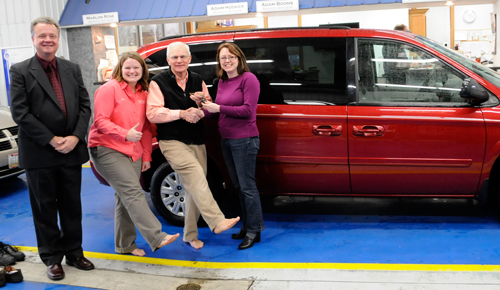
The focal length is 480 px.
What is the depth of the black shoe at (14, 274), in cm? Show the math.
Opposite edges: (4, 275), (22, 275)
Physical size across the view ≈ 12.8 cm
Apparent size = 22 − 4 = 18 px
Distance from the camera = focal length × physical size ÷ apparent size = 480 × 12.8 ÷ 18 = 341.3 cm
